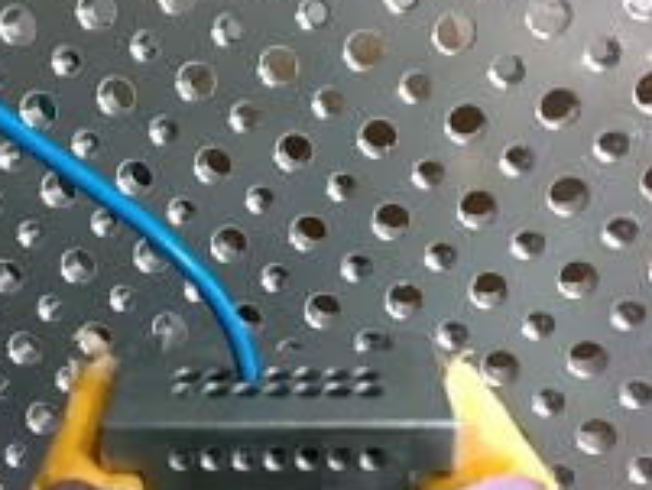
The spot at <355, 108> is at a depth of 22.6 cm.
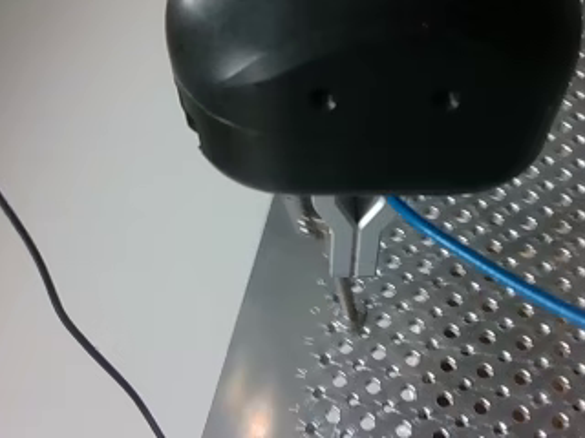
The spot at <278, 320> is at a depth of 34.9 cm.
